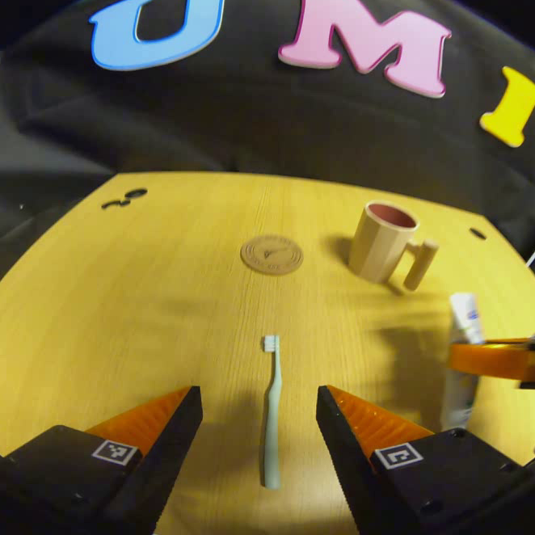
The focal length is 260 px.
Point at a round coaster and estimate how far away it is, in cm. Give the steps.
Pixel: (271, 254)
Endpoints: (240, 254), (303, 254)
Apparent span = 303 - 240 = 63 px
Real span ≈ 9.3 cm
Distance = focal length × real span / apparent span = 260 × 9.3 / 63 = 38.4 cm
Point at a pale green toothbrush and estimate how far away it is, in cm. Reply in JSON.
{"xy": [271, 411], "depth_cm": 21.0}
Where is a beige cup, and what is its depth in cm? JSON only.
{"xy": [381, 240], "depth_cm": 30.0}
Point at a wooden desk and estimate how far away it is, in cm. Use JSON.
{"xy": [136, 302], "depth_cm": 29.2}
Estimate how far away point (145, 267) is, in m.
0.34
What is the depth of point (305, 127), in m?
0.46
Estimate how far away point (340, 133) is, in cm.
45.8
